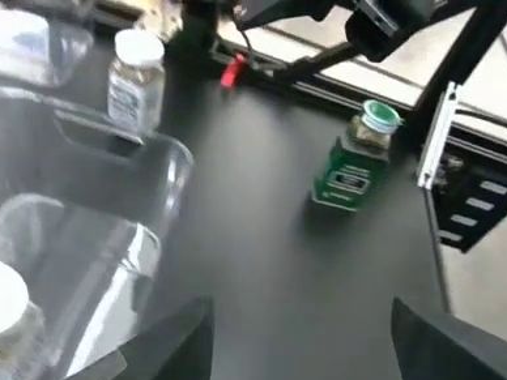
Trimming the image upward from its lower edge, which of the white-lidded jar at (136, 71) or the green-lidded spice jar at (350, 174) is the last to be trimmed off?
The white-lidded jar.
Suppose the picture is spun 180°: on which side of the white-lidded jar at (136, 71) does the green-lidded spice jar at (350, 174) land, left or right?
Left.
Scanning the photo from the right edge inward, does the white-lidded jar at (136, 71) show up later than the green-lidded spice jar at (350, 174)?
Yes.
